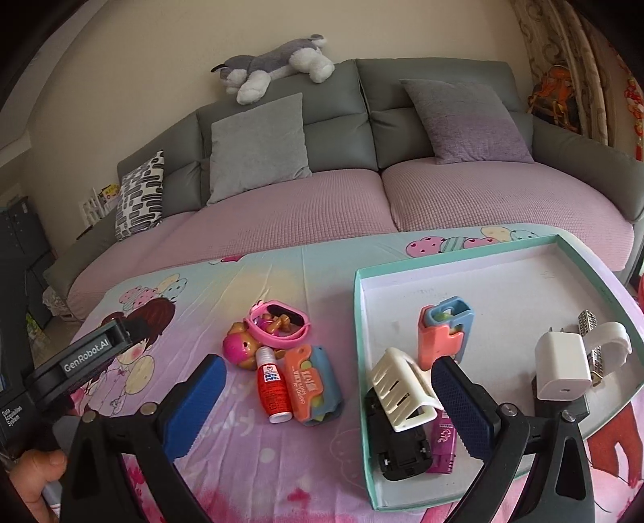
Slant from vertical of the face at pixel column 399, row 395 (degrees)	41 deg
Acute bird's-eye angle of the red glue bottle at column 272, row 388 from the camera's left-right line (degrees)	76 deg
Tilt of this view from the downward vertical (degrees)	57 deg
